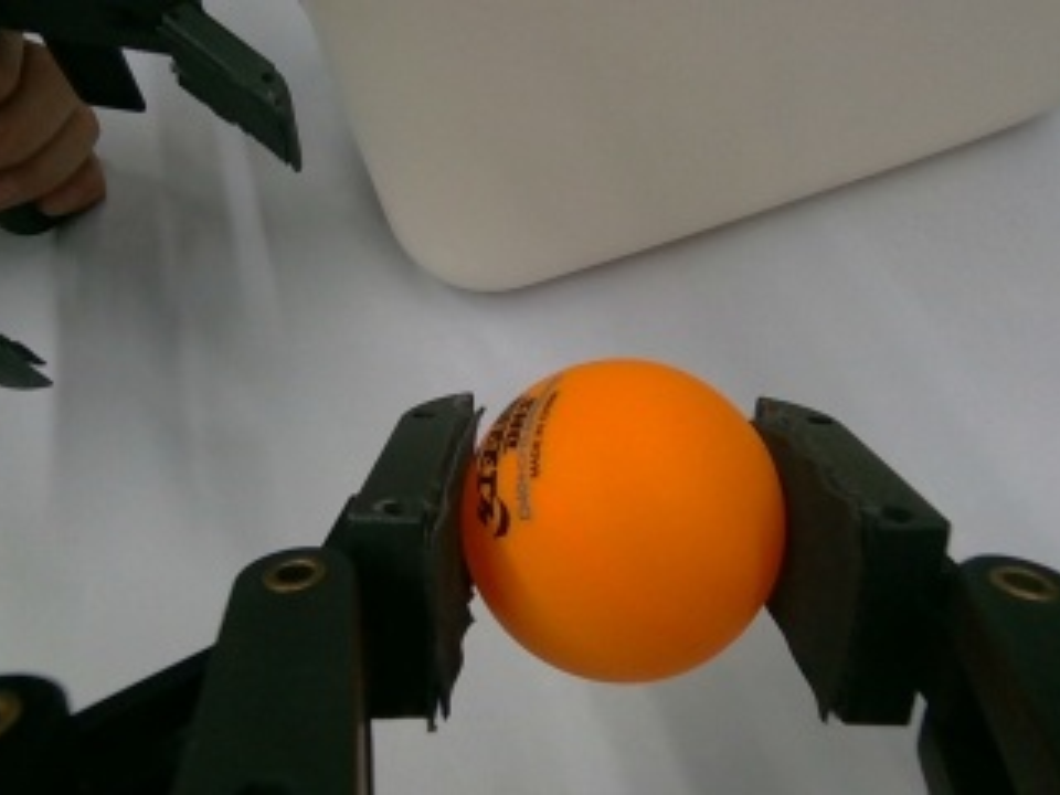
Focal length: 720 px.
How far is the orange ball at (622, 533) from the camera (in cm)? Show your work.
Actual span ~ 3.2 cm
Edge pixels: (622, 362), (622, 680)
Span in the image = 680 - 362 = 318 px
Depth = focal length * actual span / span in the image = 720 * 3.2 / 318 = 7.2 cm
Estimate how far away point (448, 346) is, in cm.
22.5
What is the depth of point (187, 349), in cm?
22.9
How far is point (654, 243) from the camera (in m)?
0.229
